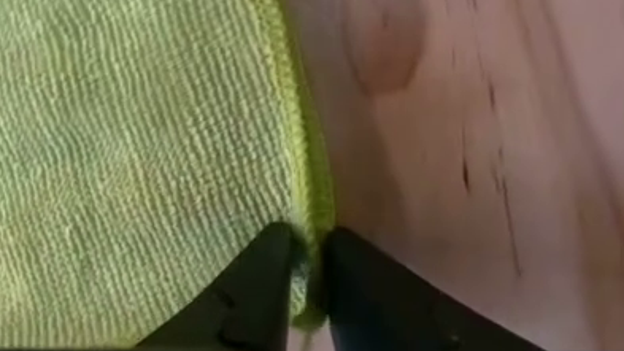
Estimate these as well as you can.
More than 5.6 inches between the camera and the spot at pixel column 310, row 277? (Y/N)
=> N
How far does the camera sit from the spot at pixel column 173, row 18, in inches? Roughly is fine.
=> 4
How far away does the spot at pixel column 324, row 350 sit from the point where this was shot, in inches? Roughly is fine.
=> 4
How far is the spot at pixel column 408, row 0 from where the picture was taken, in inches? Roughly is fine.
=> 4
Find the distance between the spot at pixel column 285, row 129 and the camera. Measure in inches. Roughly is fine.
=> 4
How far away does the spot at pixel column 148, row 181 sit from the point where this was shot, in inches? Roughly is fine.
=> 4
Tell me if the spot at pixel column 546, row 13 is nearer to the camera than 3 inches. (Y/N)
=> N
